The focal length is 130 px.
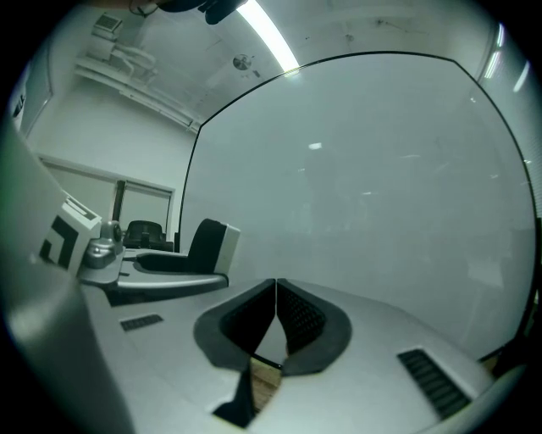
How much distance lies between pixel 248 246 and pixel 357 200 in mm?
233

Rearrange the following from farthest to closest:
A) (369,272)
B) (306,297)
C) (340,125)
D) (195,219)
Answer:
1. (195,219)
2. (340,125)
3. (369,272)
4. (306,297)

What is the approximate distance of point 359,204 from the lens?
0.18 metres

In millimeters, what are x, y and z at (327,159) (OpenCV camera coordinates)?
(101, -105, 217)

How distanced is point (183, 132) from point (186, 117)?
391 millimetres

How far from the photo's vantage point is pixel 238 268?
0.937ft

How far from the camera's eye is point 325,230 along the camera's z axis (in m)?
0.20

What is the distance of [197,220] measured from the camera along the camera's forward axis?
401 millimetres

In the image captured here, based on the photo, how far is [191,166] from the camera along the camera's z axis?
492mm

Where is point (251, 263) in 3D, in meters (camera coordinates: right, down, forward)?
(-0.049, 0.104, 0.270)

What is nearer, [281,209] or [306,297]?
[306,297]

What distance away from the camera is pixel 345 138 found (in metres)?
0.20

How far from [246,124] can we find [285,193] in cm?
28.4

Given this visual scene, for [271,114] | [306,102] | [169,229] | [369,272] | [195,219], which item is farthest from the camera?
[169,229]

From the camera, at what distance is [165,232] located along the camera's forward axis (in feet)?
5.24

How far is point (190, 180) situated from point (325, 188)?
0.52 m

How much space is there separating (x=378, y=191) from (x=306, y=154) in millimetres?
149

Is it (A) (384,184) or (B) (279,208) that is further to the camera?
(B) (279,208)

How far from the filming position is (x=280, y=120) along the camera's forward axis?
0.931ft

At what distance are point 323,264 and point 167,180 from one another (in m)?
2.29

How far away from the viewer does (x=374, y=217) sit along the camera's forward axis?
0.17 m

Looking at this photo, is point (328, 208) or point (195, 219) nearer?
point (328, 208)

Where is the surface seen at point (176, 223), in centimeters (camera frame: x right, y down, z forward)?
(-147.1, 11.0, 167.8)
